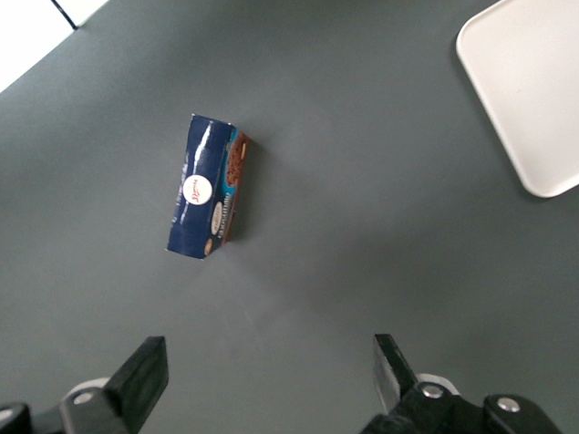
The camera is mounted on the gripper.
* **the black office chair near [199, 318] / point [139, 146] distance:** no black office chair in view
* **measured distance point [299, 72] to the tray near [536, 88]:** 0.32 m
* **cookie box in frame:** YES
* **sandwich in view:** NO
